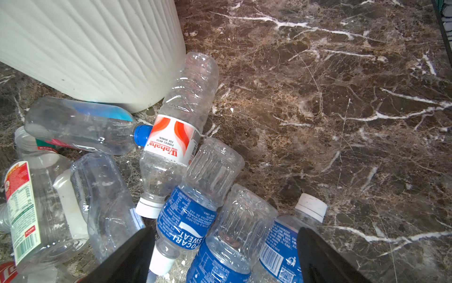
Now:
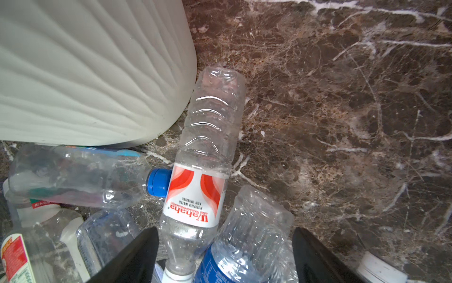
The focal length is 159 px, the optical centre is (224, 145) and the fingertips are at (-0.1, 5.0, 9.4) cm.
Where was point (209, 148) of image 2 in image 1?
[184, 105]
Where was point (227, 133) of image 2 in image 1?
[200, 96]
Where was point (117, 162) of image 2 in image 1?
[112, 114]
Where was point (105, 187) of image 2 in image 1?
[100, 134]
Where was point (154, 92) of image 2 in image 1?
[147, 60]
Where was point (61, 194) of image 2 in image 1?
[63, 138]
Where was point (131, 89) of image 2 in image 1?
[131, 51]
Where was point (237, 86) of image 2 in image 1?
[210, 65]
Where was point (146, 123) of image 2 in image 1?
[140, 87]
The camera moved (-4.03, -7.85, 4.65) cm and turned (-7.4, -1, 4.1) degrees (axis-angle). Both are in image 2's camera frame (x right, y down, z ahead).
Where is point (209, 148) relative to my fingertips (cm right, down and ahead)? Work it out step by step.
Match in image 1: (184, 105)
Lens distortion: small
Without the rotation = (184, 105) rotated by (7.4, 1, -4.1) degrees = (182, 86)
Parallax in y = 86 - 148 = -62 px
Pixels from centre = 86 - 145 = -59 px
Depth = (focal length * move down - pixels from centre * move ahead) / parallax = (159 * (-7.85) - (-59) * 4.65) / (-62) = (-1248.15 - (-274.35)) / (-62) = -973.8 / (-62) = 15.7 cm
Right of the camera = (x - centre x) * depth / focal length = (209 - 224) * 15.7 / 159 = -1.5 cm
Down from the camera = (y - centre y) * depth / focal length = (148 - 145) * 15.7 / 159 = 0.3 cm
From the fingertips = (right, down, depth) - fingertips = (-1.5, 0.3, 15.7) - (-0.1, 5.0, 9.4) = (-1.4, -4.7, 6.3) cm
Would closing now pinch that exact spot? no
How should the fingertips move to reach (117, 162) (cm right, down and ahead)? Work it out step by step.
Match in image 1: (112, 114)
Lens distortion: small
Without the rotation = (112, 114) rotated by (7.4, 1, -4.1) degrees = (110, 101)
Parallax in y = 101 - 162 = -61 px
Pixels from centre = 101 - 145 = -44 px
Depth = (focal length * move down - pixels from centre * move ahead) / parallax = (159 * (-7.85) - (-44) * 4.65) / (-61) = (-1248.15 - (-204.6)) / (-61) = -1043.55 / (-61) = 17.1 cm
Right of the camera ≈ -11.5 cm
Down from the camera ≈ 1.6 cm
From the fingertips = (right, down, depth) - fingertips = (-11.5, 1.6, 17.1) - (-0.1, 5.0, 9.4) = (-11.4, -3.4, 7.7) cm
Would closing now pinch that exact spot? no
